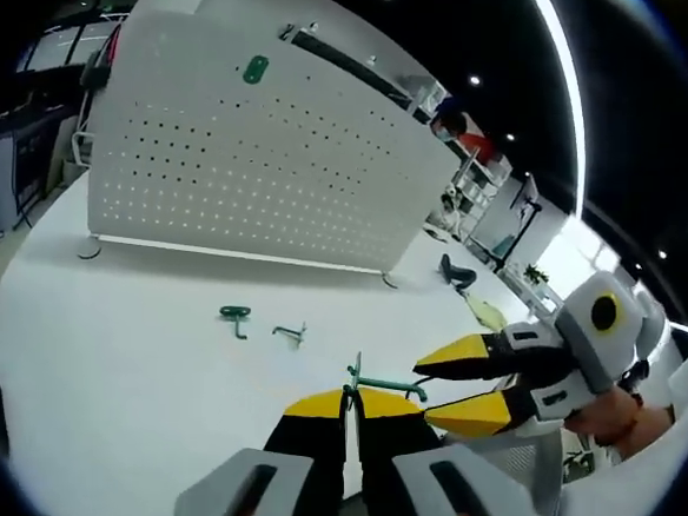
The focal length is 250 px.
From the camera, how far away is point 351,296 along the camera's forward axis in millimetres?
516

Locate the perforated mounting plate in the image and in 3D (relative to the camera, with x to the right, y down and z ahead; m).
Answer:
(245, 173), at (-0.154, -0.134, 0.355)

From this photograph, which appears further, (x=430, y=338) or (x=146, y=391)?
(x=430, y=338)

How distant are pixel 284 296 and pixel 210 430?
26.1cm

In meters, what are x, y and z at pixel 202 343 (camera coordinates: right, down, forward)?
(-0.177, 0.103, 0.260)

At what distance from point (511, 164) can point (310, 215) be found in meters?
5.587

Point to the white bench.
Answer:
(104, 338)

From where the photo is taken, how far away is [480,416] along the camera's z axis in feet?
0.321

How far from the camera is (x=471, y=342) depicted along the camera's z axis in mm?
139

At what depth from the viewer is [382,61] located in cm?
237.7

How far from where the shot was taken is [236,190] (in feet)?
1.193

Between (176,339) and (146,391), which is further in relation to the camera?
(176,339)

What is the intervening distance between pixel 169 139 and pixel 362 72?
261.6cm

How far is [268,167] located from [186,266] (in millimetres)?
208

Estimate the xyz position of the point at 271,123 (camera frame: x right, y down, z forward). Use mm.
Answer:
(-107, -203, 323)

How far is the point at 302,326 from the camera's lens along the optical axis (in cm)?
37.4

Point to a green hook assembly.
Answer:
(375, 383)

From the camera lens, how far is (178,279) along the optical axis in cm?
31.8

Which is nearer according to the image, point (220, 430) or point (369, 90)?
point (220, 430)

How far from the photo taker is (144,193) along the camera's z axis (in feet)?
0.928
